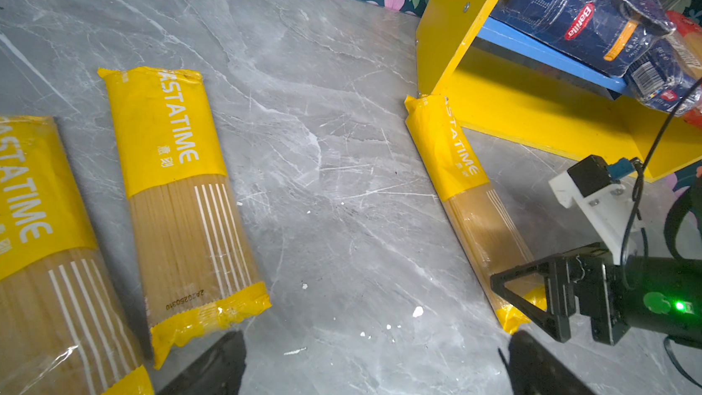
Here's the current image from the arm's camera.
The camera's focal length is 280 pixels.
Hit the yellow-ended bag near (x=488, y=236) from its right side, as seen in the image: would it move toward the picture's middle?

yes

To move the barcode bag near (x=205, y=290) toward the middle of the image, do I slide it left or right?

right

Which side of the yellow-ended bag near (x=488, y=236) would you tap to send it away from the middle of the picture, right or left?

left

